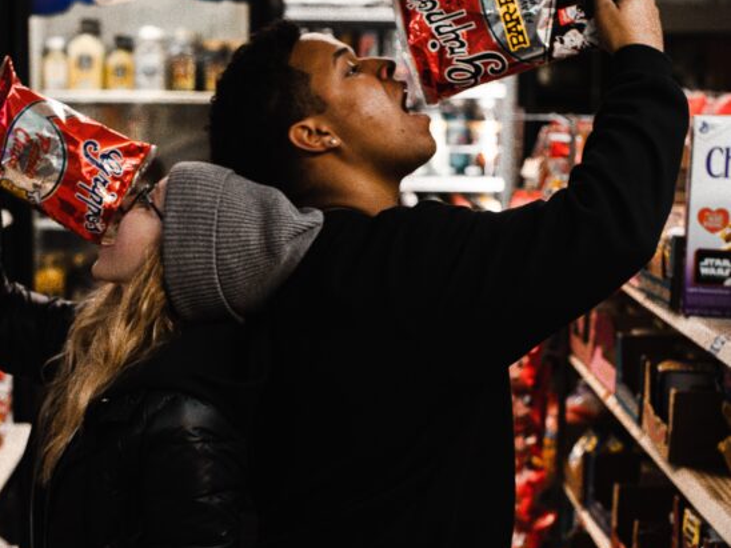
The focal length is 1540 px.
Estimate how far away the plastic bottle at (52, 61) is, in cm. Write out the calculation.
Opposite edges: (55, 36), (55, 91)
Physical size ≈ 21.8 cm
Apparent size = 91 - 36 = 55 px
Depth = focal length * physical size / apparent size = 1540 * 21.8 / 55 = 610.4 cm
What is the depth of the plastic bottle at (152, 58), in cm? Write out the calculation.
Opposite edges: (150, 25), (149, 91)
Physical size ≈ 26.4 cm
Apparent size = sqrt((150 - 149)^2 + (91 - 25)^2) = 66 px
Depth = focal length * physical size / apparent size = 1540 * 26.4 / 66 = 616.0 cm
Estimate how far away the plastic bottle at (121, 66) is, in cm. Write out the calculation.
Opposite edges: (119, 35), (119, 89)
Physical size ≈ 21.9 cm
Apparent size = 89 - 35 = 54 px
Depth = focal length * physical size / apparent size = 1540 * 21.9 / 54 = 624.6 cm
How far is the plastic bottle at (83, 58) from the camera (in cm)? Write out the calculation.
Opposite edges: (86, 18), (85, 90)
Physical size ≈ 28.6 cm
Apparent size = sqrt((86 - 85)^2 + (90 - 18)^2) = 72 px
Depth = focal length * physical size / apparent size = 1540 * 28.6 / 72 = 611.7 cm
